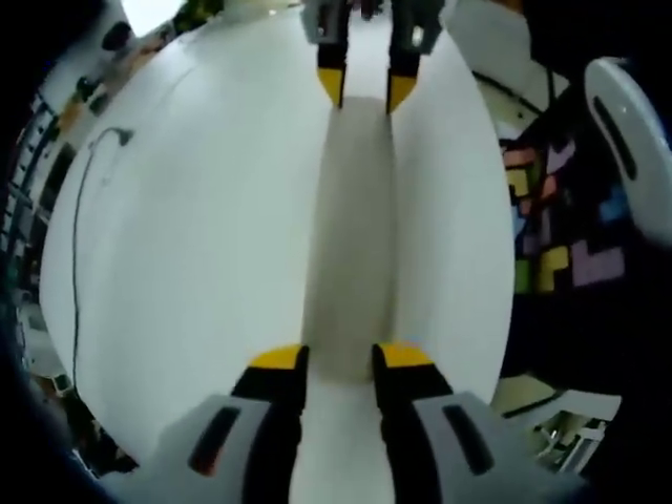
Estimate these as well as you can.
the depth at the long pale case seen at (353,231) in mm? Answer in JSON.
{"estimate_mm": 134}
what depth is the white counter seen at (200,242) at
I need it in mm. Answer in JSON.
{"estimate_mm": 164}
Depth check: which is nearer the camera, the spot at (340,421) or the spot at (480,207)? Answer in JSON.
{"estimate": "spot at (340,421)"}
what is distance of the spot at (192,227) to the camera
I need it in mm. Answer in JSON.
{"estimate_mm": 168}
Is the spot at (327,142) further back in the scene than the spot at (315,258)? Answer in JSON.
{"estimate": true}
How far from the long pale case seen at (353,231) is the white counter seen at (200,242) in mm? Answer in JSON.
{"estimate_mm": 135}
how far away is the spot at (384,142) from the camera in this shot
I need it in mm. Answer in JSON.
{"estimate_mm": 157}
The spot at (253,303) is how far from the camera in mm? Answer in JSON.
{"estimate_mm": 152}
